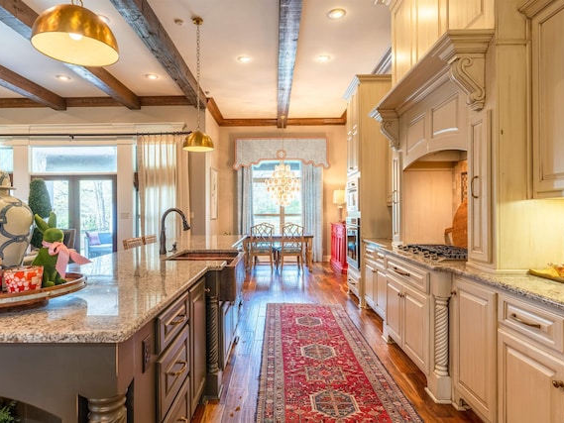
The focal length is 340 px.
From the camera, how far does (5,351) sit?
35.5 inches

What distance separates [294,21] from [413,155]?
5.73ft

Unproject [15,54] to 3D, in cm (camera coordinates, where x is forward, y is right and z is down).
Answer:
(401, -327, -192)

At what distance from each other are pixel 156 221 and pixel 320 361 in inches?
158

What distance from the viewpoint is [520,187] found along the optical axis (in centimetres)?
183

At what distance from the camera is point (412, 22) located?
2731mm

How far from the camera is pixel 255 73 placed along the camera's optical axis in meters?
4.87

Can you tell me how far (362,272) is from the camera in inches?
163

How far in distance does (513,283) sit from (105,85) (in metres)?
5.07

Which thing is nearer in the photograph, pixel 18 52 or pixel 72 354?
pixel 72 354

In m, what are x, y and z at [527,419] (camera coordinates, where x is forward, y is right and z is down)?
(1.50, 1.05, 0.89)

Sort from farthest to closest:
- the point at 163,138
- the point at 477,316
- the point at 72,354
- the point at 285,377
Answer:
the point at 163,138
the point at 285,377
the point at 477,316
the point at 72,354

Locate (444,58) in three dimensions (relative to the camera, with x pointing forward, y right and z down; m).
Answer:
(2.05, 0.96, -0.90)

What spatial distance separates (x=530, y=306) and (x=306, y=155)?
6367 millimetres

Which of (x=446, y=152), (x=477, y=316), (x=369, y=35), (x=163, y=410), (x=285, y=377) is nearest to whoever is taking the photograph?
(x=163, y=410)

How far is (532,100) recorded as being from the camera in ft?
5.88

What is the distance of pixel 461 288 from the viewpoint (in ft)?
6.62

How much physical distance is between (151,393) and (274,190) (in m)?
5.88

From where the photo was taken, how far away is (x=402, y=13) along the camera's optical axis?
293cm

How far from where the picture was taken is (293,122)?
756 centimetres

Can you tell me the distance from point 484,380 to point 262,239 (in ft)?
15.8

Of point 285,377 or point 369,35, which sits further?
point 369,35

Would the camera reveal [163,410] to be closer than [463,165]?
Yes
